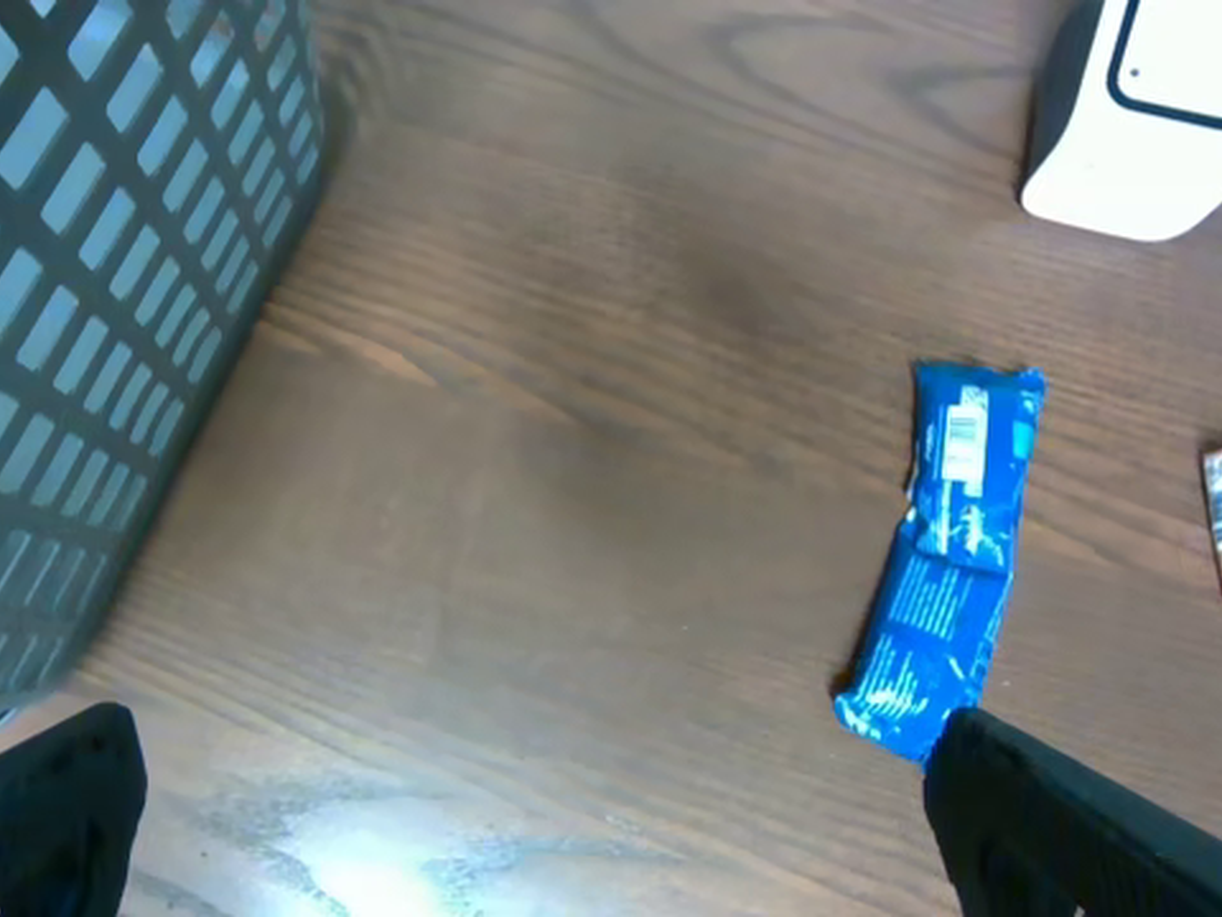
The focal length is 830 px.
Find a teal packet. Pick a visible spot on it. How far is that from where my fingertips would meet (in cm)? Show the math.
Where the fingertips would meet: at (522, 753), depth ~ 9.5 cm
Teal packet: at (950, 564), depth ~ 37.6 cm
Ahead = object depth - fingertip depth = 37.6 - 9.5 = 28.1 cm
Right of the fingertips ~ 19.3 cm
Down from the fingertips ~ 1.3 cm
Straight-line distance = sqrt(ahead**2 + right**2 + down**2) = sqrt(28.1**2 + 19.3**2 + 1.3**2) = 34.1 cm
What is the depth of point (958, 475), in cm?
38.4
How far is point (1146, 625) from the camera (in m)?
0.391
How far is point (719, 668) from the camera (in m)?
0.386
